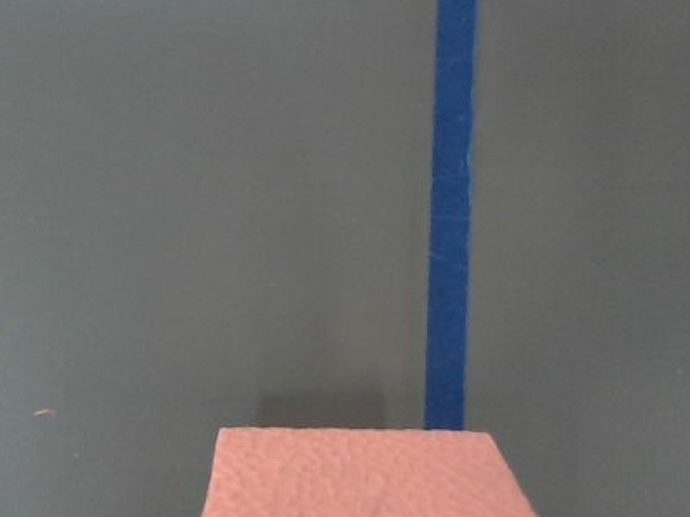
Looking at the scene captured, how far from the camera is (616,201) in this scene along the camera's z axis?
191 millimetres

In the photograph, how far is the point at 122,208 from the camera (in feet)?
0.60

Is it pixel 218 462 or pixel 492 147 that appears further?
pixel 492 147

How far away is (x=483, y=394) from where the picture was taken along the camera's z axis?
18.8 centimetres

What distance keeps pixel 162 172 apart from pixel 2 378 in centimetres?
6.3

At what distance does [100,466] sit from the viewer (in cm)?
18.2

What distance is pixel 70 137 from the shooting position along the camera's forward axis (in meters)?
0.18

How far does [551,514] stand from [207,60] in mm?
138

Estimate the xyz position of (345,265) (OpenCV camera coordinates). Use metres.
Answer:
(0.000, 0.002, 0.186)

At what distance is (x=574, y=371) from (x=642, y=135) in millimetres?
59

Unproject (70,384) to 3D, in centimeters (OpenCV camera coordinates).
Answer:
(-6.6, 3.0, 18.2)

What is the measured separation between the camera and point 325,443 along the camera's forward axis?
15.8 centimetres

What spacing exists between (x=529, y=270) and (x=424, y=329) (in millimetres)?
29

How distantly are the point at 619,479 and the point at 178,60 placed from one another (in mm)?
147

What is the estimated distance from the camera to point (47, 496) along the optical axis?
0.18m

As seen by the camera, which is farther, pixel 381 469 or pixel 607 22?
pixel 607 22

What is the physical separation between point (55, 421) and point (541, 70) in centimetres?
14.4

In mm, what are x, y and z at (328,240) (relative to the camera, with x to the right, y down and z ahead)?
(-4, -4, 186)

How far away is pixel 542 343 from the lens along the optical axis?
189 mm

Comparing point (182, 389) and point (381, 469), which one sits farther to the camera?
point (182, 389)

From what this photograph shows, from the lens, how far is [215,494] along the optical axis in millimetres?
134
